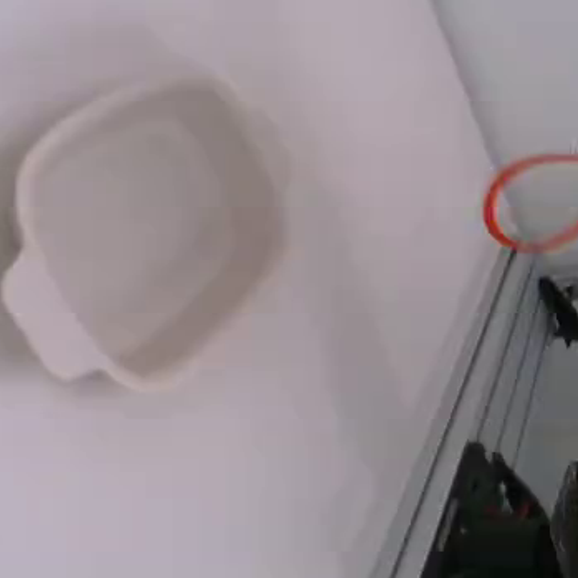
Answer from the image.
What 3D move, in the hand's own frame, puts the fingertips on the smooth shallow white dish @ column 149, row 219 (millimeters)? 55 to the left, 74 down, 294 forward
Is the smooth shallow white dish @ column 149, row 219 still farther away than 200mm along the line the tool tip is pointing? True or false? true
